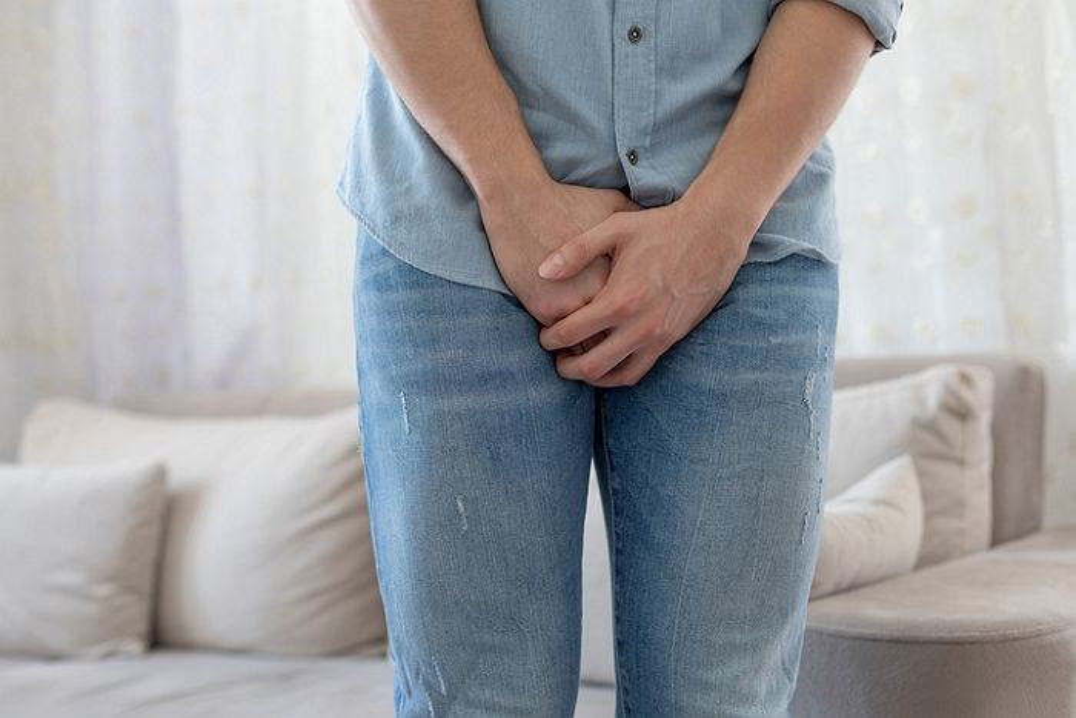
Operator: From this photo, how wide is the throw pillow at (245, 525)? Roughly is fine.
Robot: 2 feet
